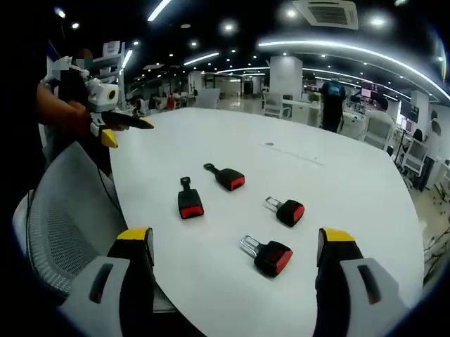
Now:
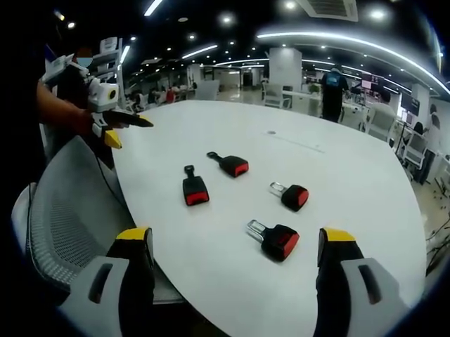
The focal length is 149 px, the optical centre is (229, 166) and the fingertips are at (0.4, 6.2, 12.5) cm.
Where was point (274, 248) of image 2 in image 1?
[267, 265]
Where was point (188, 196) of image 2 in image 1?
[182, 210]
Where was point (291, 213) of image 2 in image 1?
[286, 229]
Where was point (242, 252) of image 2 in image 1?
[236, 267]
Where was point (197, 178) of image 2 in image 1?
[192, 191]
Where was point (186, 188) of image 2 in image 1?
[181, 201]
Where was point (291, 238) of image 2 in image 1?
[284, 255]
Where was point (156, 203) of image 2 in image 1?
[151, 214]
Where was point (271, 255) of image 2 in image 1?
[264, 271]
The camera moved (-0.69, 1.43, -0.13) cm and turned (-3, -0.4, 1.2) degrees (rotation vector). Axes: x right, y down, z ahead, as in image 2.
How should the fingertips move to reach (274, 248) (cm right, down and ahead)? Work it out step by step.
Same point in image 1: (267, 265)
Lens distortion: too large to triangulate
Depth ≈ 19.7 cm
Right of the camera ≈ 7.0 cm
Down from the camera ≈ 12.7 cm
Offset = (right, down, depth) - fingertips = (7.0, 12.7, 19.7) - (0.4, 6.2, 12.5) = (6.6, 6.5, 7.2) cm
Would the fingertips close on that exact spot? no
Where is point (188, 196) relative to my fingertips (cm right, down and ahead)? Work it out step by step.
Same point in image 1: (182, 210)
Lens distortion: small
Corrected for the turn = (182, 210) rotated by (3, 0.4, -1.2) degrees = (185, 202)
Parallax in y = 202 - 196 = 6 px, too small to triangulate
Depth ≈ 30.4 cm
Right of the camera ≈ -8.7 cm
Down from the camera ≈ 6.4 cm
Offset = (right, down, depth) - fingertips = (-8.7, 6.4, 30.4) - (0.4, 6.2, 12.5) = (-9.1, 0.2, 17.9) cm
Would the fingertips close on that exact spot? no
